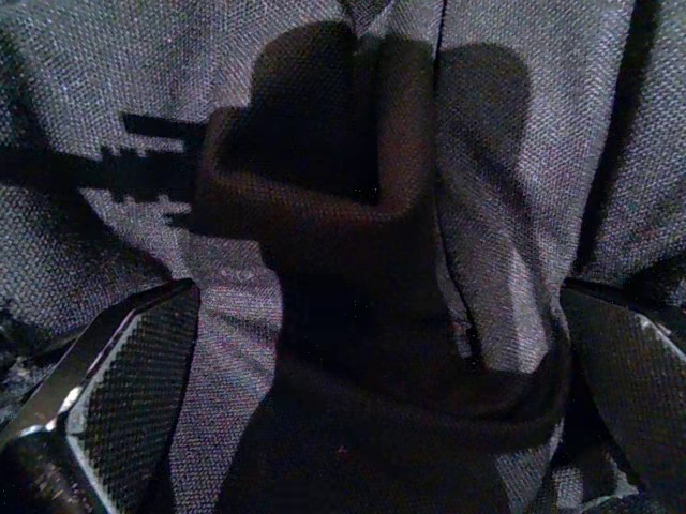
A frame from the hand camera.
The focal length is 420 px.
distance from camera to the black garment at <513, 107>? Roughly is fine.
9 cm
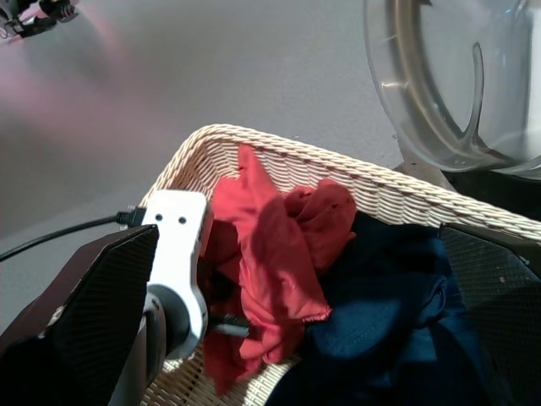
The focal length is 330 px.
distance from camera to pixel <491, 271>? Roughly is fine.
8 cm
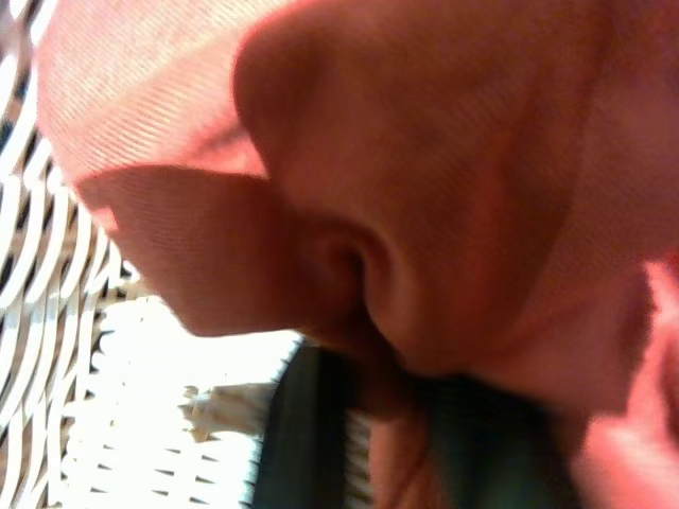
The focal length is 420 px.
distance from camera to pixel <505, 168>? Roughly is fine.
6 cm
